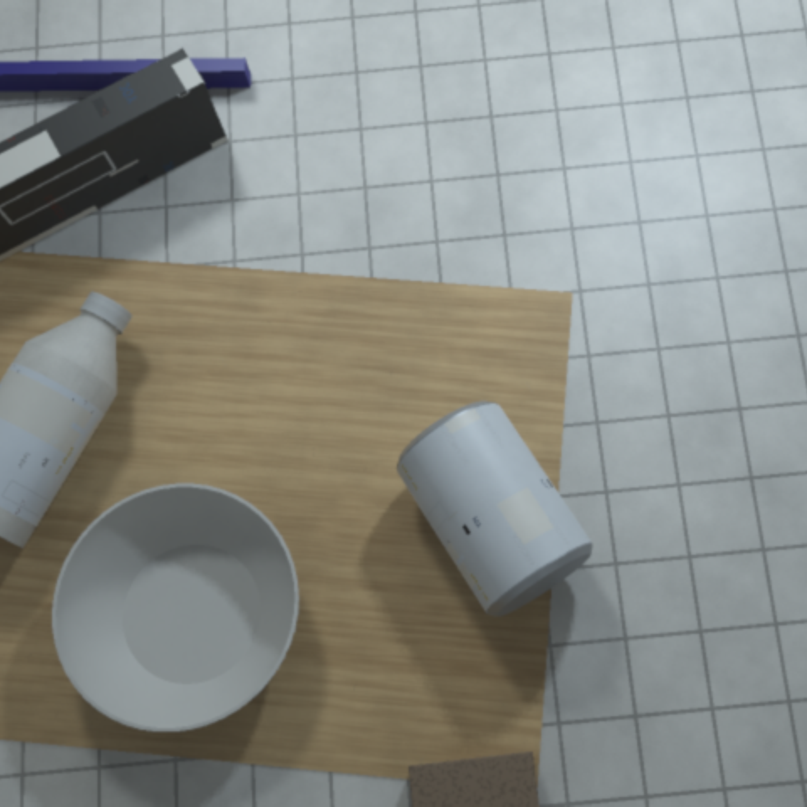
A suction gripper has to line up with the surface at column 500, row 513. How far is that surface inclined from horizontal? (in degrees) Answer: 4
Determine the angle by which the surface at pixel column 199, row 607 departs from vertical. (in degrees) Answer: 90
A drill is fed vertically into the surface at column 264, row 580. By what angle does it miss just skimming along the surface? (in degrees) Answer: 50
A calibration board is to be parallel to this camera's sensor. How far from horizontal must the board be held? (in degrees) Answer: 18
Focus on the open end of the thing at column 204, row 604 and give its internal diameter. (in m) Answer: 0.140
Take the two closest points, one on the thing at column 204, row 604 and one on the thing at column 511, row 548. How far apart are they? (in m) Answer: 0.079
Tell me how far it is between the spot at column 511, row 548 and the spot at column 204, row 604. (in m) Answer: 0.202
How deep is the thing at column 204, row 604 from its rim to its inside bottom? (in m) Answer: 0.039
